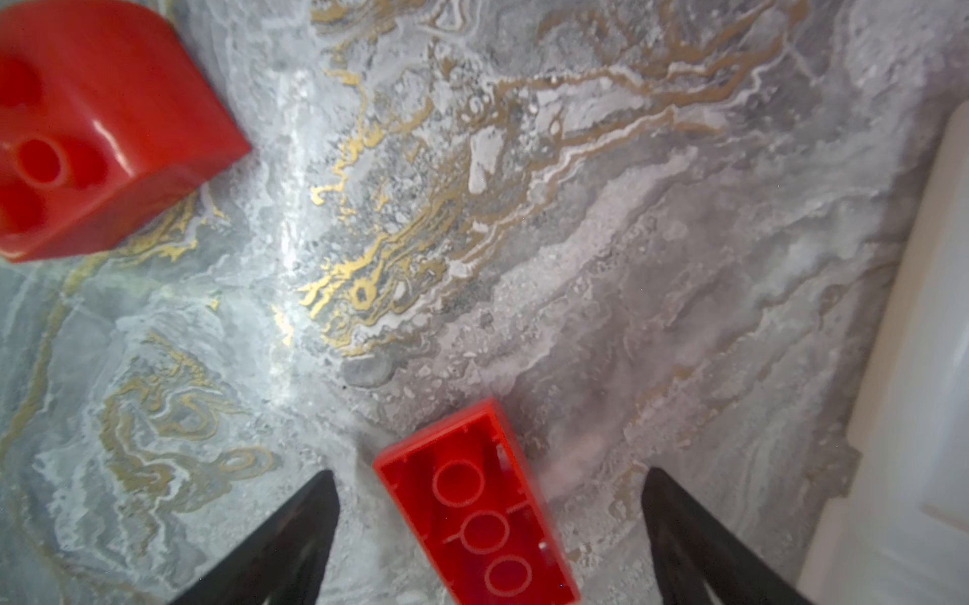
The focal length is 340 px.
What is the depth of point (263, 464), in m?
0.106
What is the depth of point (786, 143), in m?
0.095
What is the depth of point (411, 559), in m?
0.118
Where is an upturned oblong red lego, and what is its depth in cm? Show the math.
Pixel: (475, 513)
Edges: (424, 552), (541, 497)
Size in pixels = √((541 − 424)² + (552 − 497)²) = 129 px
Actual size ≈ 3.3 cm
Depth = focal length × actual size / size in pixels = 340 × 3.3 / 129 = 8.7 cm
